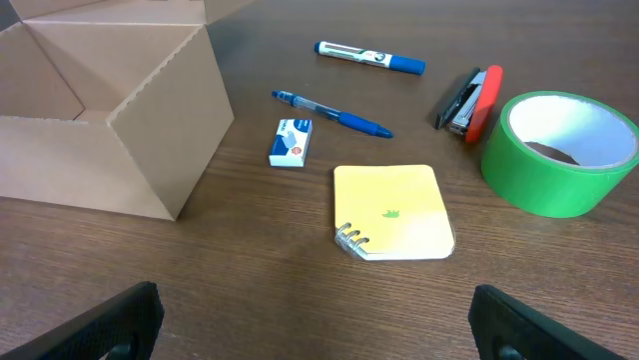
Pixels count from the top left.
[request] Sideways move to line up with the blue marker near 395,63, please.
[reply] 0.089 m to the right.
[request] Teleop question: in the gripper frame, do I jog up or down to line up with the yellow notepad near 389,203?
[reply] Down.
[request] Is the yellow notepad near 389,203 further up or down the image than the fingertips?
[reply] Up.
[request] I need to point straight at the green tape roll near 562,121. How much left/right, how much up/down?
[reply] 0.203 m to the right, 0.004 m up.
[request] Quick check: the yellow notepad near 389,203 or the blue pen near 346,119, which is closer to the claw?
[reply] The yellow notepad.
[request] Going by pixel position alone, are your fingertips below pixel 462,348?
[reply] No.
